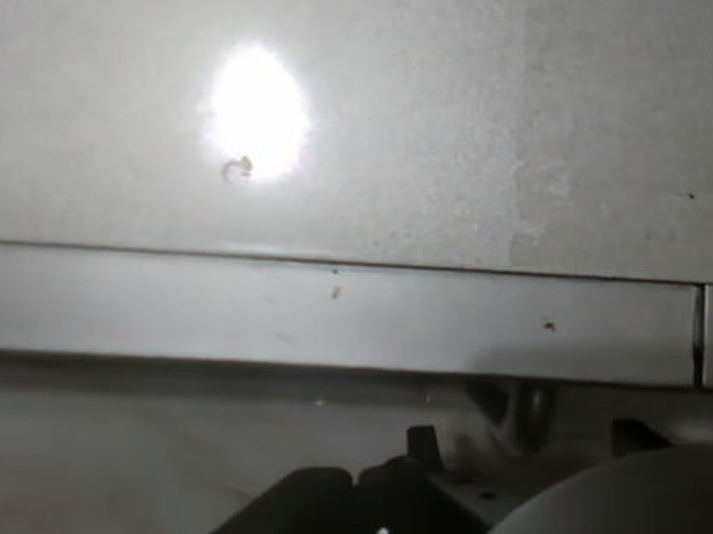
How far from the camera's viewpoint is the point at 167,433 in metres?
0.437

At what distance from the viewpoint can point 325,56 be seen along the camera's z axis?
0.557 ft

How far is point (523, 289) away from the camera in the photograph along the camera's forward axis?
17.0 cm

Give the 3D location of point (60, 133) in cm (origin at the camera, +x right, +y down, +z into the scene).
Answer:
(-6.5, -2.9, 17.1)

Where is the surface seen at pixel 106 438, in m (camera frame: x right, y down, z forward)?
(-0.139, 0.096, 0.437)

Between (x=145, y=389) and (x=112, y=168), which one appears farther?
(x=145, y=389)

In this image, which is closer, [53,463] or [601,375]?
[601,375]

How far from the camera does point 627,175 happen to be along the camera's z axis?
16.8 centimetres

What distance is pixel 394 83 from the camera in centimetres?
16.9

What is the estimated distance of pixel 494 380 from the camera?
172mm

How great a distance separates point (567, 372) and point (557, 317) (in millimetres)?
12

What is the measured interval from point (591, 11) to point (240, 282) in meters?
0.099

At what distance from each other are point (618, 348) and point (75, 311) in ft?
0.396

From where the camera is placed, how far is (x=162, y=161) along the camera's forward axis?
6.72 inches

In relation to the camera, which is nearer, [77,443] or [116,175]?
[116,175]

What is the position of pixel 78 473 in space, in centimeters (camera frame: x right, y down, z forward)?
(-15.4, 11.5, 43.7)

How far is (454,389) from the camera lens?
434mm

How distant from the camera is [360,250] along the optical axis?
0.169m

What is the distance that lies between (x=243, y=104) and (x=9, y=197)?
0.180 feet

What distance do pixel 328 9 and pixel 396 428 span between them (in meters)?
0.304
